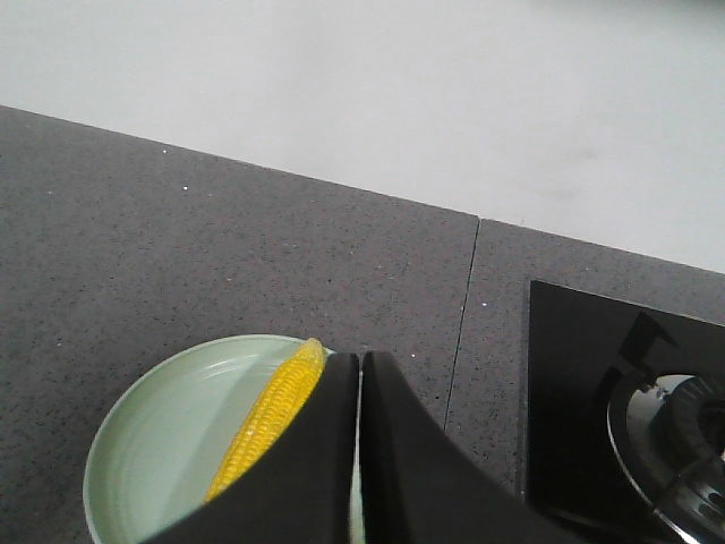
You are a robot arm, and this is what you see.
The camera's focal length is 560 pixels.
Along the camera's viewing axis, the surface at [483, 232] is 628 millimetres out.
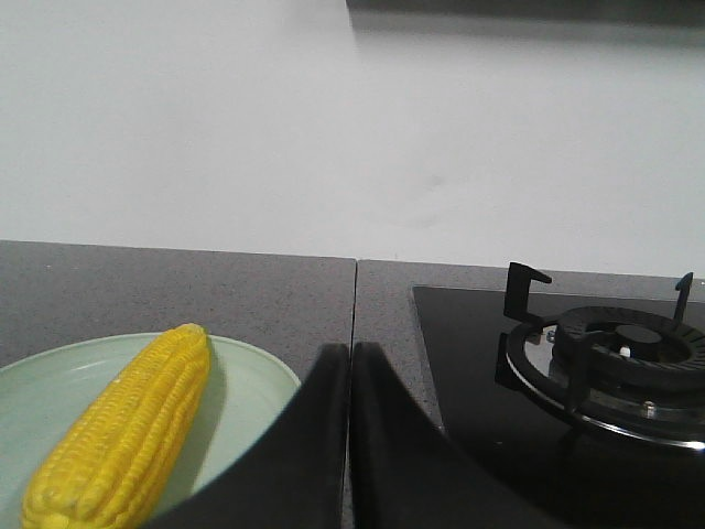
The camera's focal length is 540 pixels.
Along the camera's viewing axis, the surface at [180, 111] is 621 millimetres out.
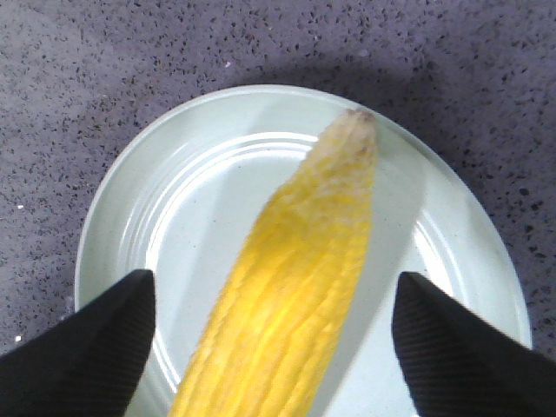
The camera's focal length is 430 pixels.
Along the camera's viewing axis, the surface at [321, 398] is 186 millimetres out.
